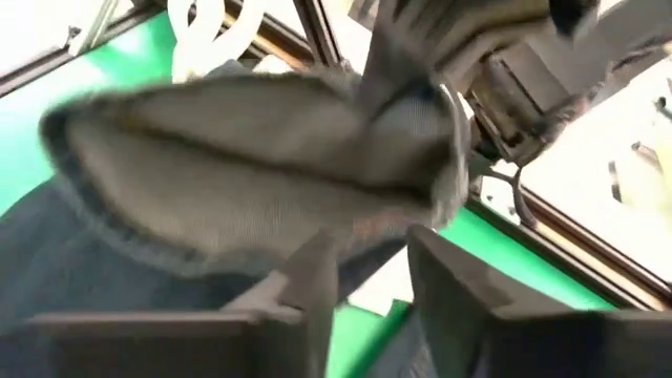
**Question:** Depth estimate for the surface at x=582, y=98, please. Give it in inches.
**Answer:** 10.7 inches

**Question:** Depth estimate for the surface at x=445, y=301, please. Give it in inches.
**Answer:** 3.1 inches

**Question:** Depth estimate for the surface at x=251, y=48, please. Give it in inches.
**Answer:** 15.3 inches

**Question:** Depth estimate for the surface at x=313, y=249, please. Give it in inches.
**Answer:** 3.3 inches

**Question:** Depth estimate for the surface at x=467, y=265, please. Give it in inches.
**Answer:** 3.0 inches

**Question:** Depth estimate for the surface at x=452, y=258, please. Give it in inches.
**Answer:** 3.1 inches

